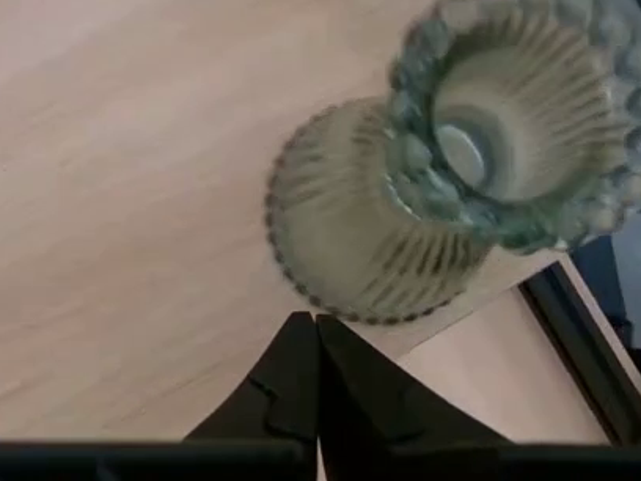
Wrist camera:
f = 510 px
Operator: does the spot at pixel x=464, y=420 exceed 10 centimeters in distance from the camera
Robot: no
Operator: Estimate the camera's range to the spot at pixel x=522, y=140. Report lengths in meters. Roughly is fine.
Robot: roughly 0.10 meters
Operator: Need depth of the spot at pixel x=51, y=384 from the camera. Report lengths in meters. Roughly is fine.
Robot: roughly 0.14 meters
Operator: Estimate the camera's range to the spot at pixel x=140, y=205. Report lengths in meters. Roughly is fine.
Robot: roughly 0.15 meters
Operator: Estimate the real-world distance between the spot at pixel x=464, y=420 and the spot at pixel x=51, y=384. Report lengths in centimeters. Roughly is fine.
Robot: roughly 13 centimeters
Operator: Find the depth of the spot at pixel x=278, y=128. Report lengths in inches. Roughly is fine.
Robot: roughly 6 inches
